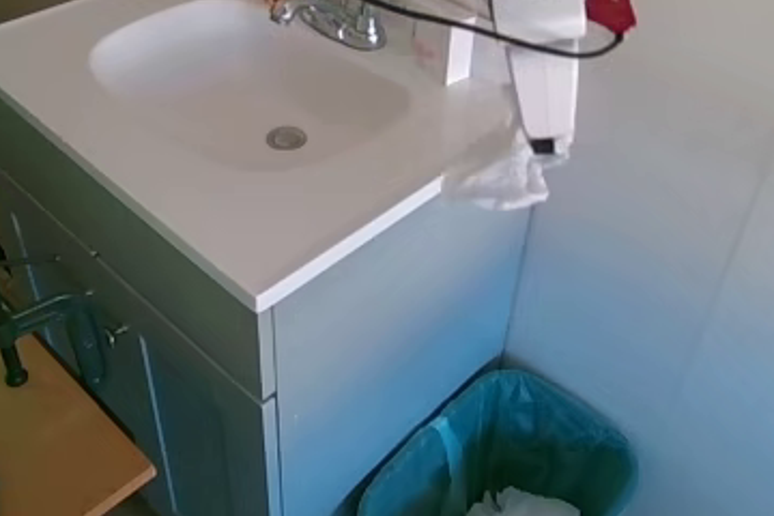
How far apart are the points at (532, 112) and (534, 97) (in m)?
0.013
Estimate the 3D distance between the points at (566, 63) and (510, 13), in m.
0.053
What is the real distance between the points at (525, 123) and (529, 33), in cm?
7.2
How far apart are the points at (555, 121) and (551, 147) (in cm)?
13.7
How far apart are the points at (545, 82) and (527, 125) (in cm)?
3.8
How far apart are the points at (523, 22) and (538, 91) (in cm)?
5.3
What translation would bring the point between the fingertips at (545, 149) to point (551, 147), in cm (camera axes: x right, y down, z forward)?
0.3, -0.2, -1.3
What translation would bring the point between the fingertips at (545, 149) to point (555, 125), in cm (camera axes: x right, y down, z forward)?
-2.1, -1.9, -14.3
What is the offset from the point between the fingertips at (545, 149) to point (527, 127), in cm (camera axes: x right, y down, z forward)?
-4.1, -1.7, -13.9
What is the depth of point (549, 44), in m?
0.601
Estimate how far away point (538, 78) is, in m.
0.605
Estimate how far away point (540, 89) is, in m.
0.609
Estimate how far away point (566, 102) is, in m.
0.612
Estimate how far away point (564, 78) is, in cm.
60.3
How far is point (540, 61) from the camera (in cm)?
60.1
